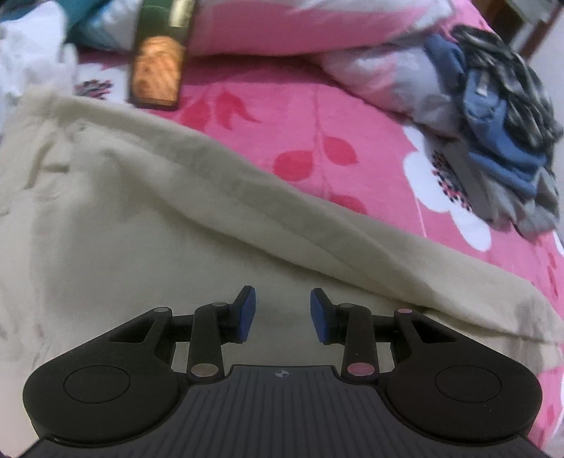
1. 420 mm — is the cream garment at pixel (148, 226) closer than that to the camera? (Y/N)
Y.
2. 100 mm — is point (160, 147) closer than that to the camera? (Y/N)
N.
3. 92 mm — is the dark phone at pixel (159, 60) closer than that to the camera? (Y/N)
N.
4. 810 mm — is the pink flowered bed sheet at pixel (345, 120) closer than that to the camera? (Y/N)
Y.
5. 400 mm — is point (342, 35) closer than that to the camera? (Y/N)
Y.
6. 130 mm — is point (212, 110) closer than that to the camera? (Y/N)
N.
